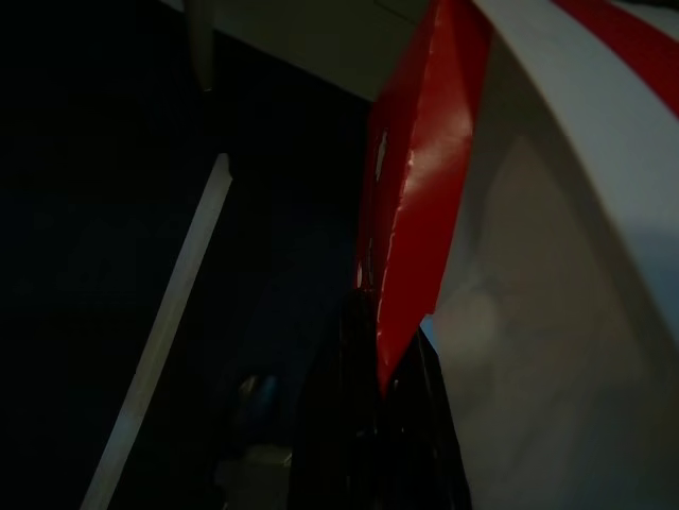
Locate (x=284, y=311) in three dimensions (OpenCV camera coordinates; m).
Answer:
(-0.085, 0.087, 0.640)

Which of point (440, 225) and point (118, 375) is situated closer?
point (440, 225)

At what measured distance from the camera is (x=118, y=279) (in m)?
0.583

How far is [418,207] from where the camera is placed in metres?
0.076

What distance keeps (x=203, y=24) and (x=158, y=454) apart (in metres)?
0.550

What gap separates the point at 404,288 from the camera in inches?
3.08

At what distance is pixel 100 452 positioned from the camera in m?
0.552

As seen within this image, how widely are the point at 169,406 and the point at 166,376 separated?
4.0 cm

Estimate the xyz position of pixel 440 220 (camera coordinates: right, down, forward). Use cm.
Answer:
(1.8, -0.6, 7.8)

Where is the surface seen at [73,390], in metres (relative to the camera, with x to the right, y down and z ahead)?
(-0.345, 0.177, 0.553)

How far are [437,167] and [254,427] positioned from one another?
59.8cm

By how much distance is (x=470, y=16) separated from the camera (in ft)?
0.240

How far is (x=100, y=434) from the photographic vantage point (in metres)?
0.555

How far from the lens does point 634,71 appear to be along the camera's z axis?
72 millimetres

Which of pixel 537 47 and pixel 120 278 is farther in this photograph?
pixel 120 278

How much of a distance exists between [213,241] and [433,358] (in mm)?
584

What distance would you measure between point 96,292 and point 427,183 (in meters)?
0.608

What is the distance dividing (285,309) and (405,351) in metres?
0.574

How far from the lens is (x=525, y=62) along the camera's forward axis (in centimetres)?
6.7

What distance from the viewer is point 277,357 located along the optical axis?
629mm

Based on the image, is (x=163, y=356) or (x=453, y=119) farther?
(x=163, y=356)
